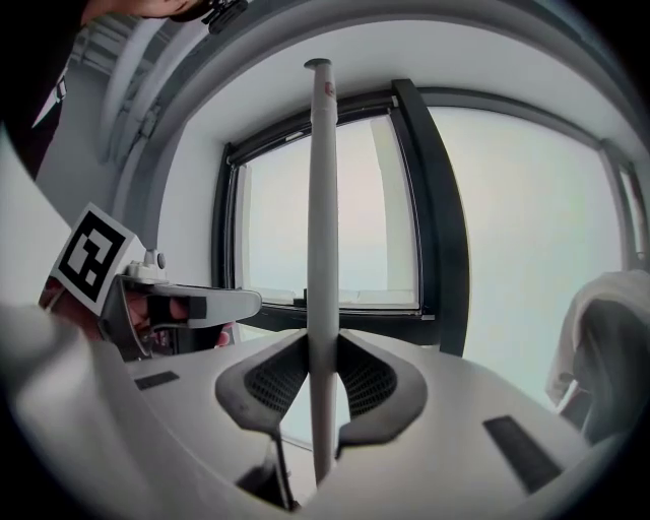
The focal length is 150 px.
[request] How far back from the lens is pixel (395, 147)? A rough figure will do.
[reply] 47 centimetres
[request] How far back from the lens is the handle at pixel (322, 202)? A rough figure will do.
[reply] 10 centimetres
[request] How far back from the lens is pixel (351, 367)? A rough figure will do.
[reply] 8 centimetres
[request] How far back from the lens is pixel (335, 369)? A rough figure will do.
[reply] 9 centimetres
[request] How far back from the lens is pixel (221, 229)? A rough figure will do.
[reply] 65 centimetres
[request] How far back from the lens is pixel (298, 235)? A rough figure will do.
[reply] 60 centimetres
